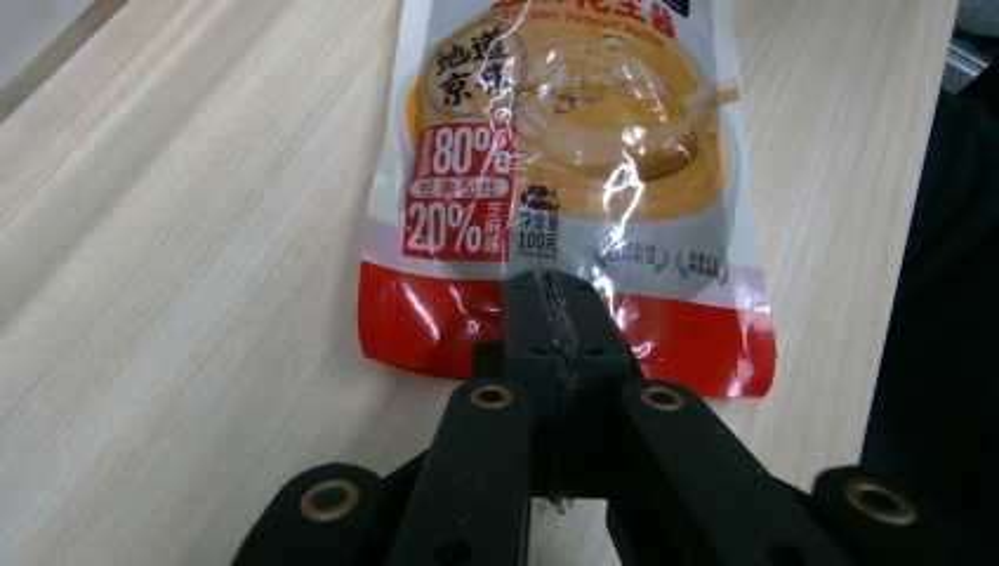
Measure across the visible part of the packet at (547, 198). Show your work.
Actual size ≈ 9.2 cm
Edge pixels: (371, 198), (748, 198)
Apparent size = 748 - 371 = 377 px
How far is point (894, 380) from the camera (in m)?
0.205
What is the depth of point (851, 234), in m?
0.136
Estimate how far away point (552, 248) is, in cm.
9.3
